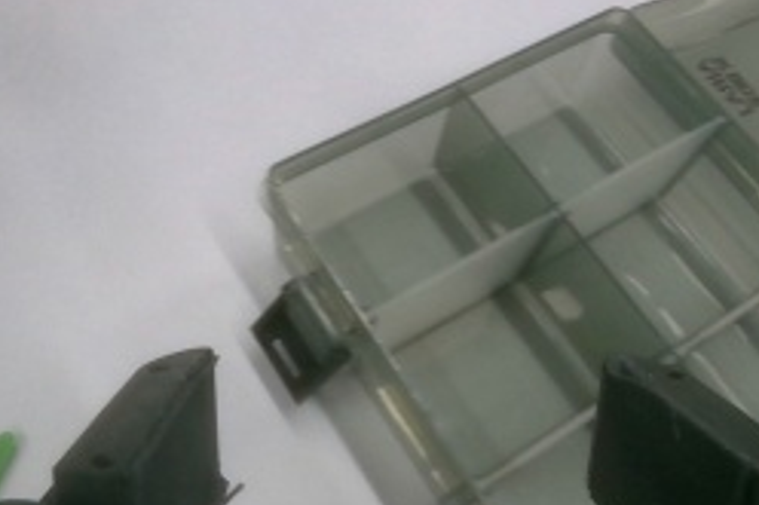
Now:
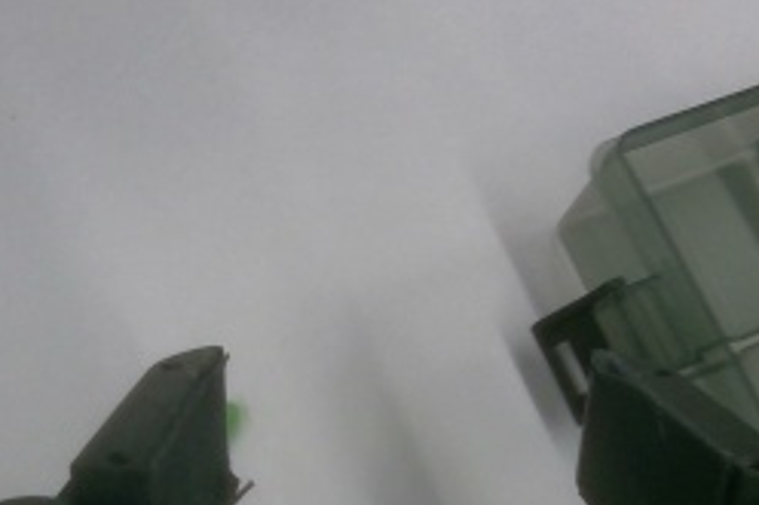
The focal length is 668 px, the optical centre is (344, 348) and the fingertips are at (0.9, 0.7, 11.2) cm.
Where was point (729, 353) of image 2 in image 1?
[372, 338]
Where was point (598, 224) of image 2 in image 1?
[280, 240]
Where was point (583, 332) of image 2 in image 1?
[285, 329]
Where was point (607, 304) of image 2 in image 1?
[294, 305]
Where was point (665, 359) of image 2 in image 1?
[338, 344]
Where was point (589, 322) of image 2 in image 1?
[286, 321]
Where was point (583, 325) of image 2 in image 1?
[284, 324]
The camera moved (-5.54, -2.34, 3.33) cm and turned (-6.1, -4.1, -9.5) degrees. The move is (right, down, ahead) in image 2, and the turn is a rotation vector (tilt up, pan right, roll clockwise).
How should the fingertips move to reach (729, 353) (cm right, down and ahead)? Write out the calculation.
Match in image 1: (372, 338)
Lens distortion: small
With the camera's turn undone = (372, 338) rotated by (6.1, 4.1, 9.5) degrees = (428, 275)
Parallax in x = 428 − 729 = -301 px
Pixels from centre = 428 − 344 = 84 px
Depth = (focal length × move right − pixels from centre × move ahead) ÷ parallax = (668 × (-5.54) − 84 × 3.33) ÷ (-301) = (-3700.72 − 279.72) ÷ (-301) = -3980.44 ÷ (-301) = 13.2 cm
Right of the camera = (x − centre x) × depth ÷ focal length = (729 − 344) × 13.2 ÷ 668 = 7.6 cm
Down from the camera = (y − centre y) × depth ÷ focal length = (353 − 348) × 13.2 ÷ 668 = 0.1 cm
From the fingertips = (right, down, depth) − fingertips = (7.6, 0.1, 13.2) − (0.9, 0.7, 11.2) = (6.7, -0.6, 2.0) cm
Between the fingers? no
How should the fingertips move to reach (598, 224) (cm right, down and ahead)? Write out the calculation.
Match in image 1: (280, 240)
Lens distortion: small
With the camera's turn undone = (280, 240) rotated by (6.1, 4.1, 9.5) degrees = (352, 161)
Parallax in x = 352 − 598 = -246 px
Pixels from centre = 352 − 344 = 8 px
Depth = (focal length × move right − pixels from centre × move ahead) ÷ parallax = (668 × (-5.54) − 8 × 3.33) ÷ (-246) = (-3700.72 − 26.64) ÷ (-246) = -3727.36 ÷ (-246) = 15.2 cm
Right of the camera = (x − centre x) × depth ÷ focal length = (598 − 344) × 15.2 ÷ 668 = 5.8 cm
Down from the camera = (y − centre y) × depth ÷ focal length = (224 − 348) × 15.2 ÷ 668 = -2.8 cm
From the fingertips = (right, down, depth) − fingertips = (5.8, -2.8, 15.2) − (0.9, 0.7, 11.2) = (4.9, -3.5, 4.0) cm
Between the fingers? no
